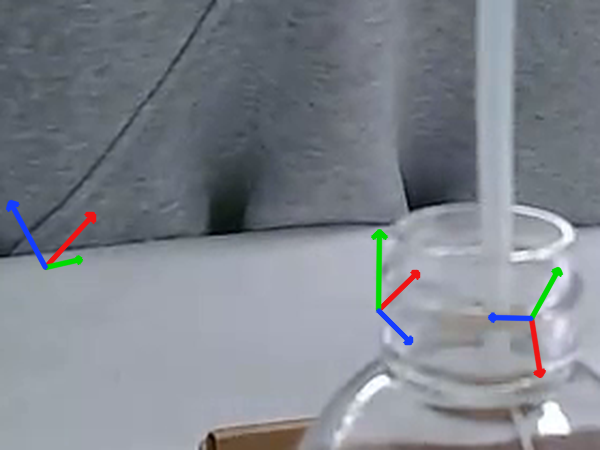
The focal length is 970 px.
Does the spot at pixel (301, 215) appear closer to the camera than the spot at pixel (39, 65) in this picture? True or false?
false
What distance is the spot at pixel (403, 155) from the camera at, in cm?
45.6
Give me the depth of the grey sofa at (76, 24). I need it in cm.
40.4
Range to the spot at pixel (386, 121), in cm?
44.1
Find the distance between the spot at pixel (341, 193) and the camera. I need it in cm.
46.6
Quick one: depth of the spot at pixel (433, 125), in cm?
44.6
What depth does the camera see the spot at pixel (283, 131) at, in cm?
44.4
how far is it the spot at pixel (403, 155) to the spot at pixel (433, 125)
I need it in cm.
2.1
